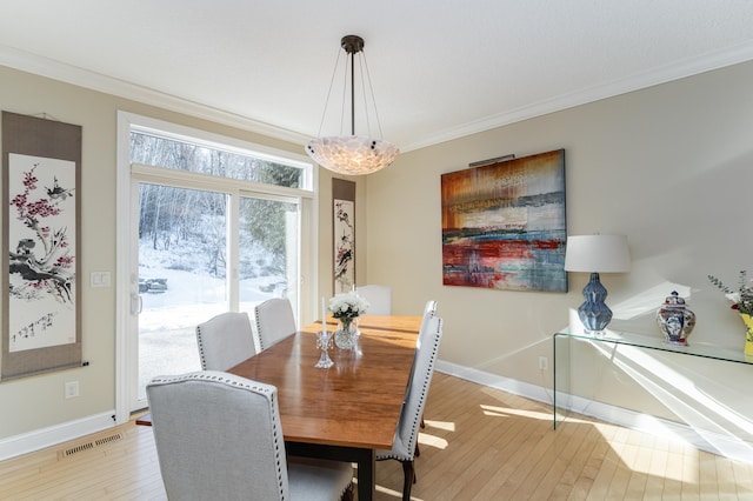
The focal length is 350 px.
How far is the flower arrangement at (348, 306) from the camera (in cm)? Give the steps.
Opposite edges: (328, 305), (368, 305)
Real size ≈ 22.7 cm
Apparent size = 368 − 328 = 40 px
Distance from the camera = focal length × real size / apparent size = 350 × 22.7 / 40 = 198.6 cm
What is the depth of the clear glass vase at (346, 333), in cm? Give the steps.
Opposite edges: (346, 319), (346, 349)
Real size ≈ 17.9 cm
Apparent size = 349 − 319 = 30 px
Distance from the camera = focal length × real size / apparent size = 350 × 17.9 / 30 = 208.8 cm
